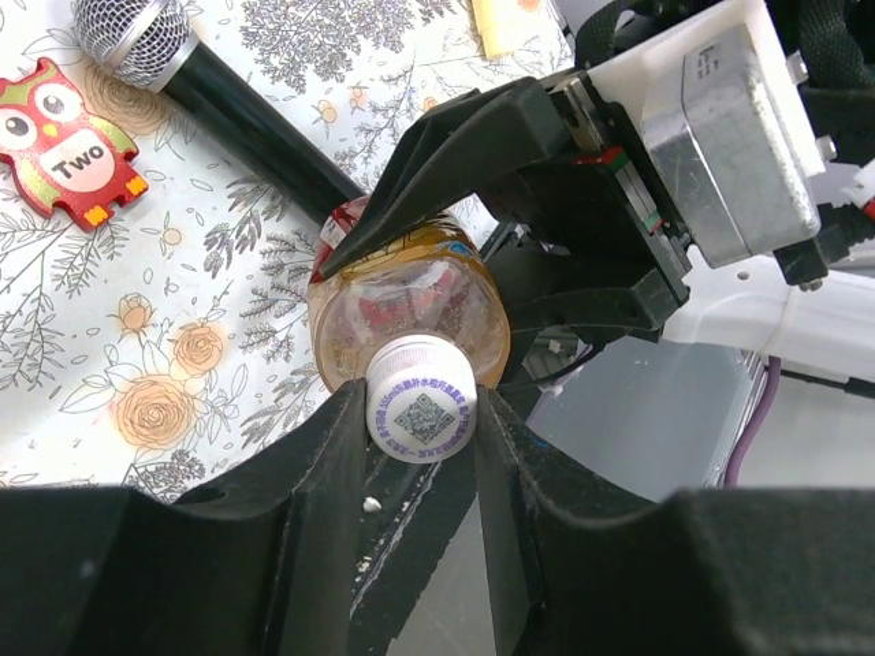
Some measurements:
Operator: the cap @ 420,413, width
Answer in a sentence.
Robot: The real-world width of the cap @ 420,413 is close to 2.7 cm.
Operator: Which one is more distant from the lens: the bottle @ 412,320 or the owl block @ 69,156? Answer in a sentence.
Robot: Comparing how far the bottle @ 412,320 and the owl block @ 69,156 are from the camera, the farther is the owl block.
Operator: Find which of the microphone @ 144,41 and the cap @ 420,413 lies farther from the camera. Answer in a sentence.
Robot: Comparing the microphone @ 144,41 with the cap @ 420,413, the object at greater depth is the microphone.
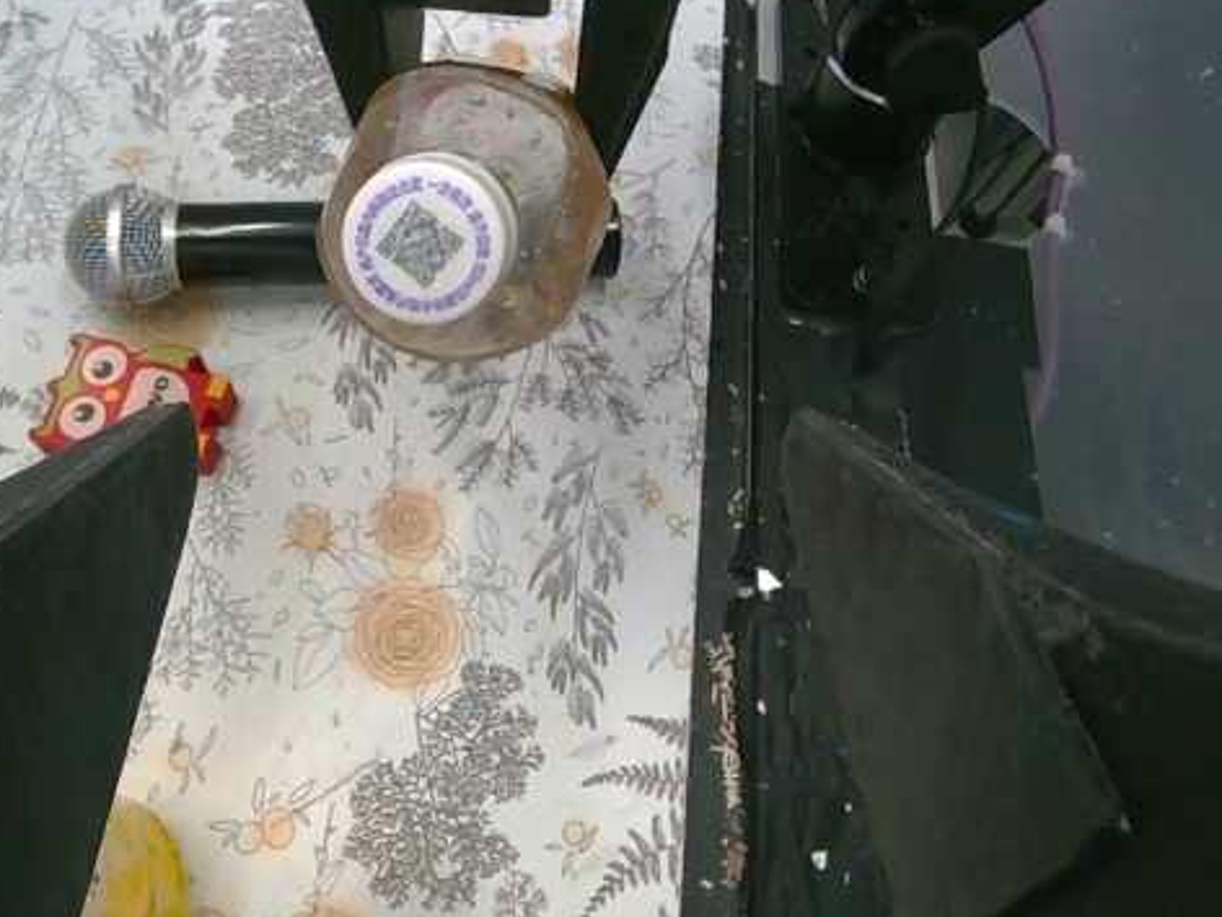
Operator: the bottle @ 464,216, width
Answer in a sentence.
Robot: The real-world width of the bottle @ 464,216 is close to 5.6 cm.
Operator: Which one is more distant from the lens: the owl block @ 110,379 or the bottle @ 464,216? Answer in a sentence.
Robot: Comparing how far the owl block @ 110,379 and the bottle @ 464,216 are from the camera, the farther is the owl block.
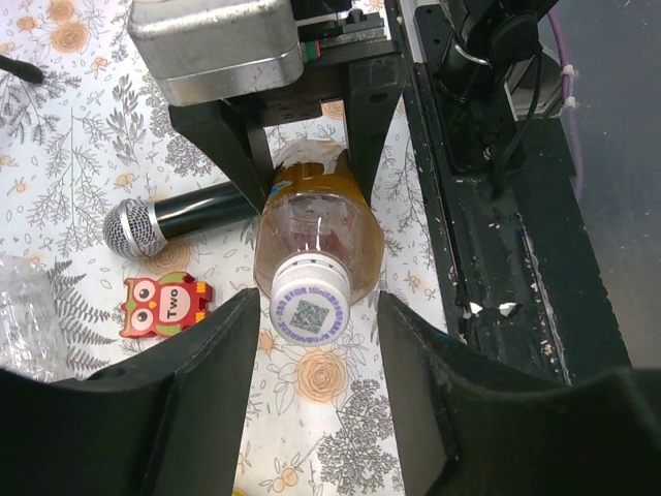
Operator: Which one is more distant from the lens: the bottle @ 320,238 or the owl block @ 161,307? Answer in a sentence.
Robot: Comparing how far the bottle @ 320,238 and the owl block @ 161,307 are from the camera, the farther is the owl block.
